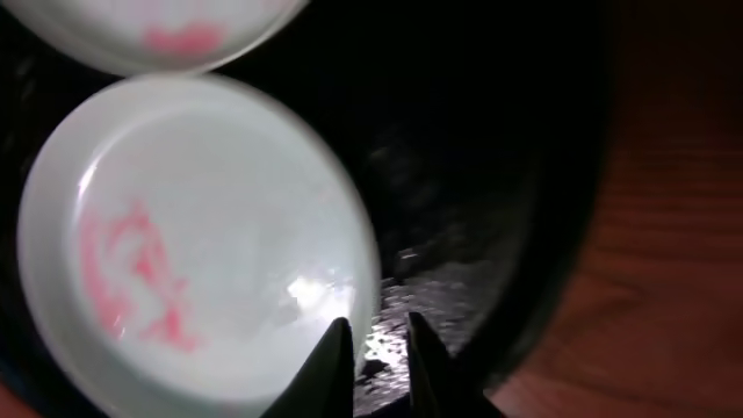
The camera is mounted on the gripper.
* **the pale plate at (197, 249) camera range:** 19.5 centimeters.
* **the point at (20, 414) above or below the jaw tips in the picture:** Below.
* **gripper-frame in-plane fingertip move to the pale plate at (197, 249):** Left by 8.9 centimeters / down by 3.0 centimeters.
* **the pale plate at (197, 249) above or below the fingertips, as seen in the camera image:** Above.
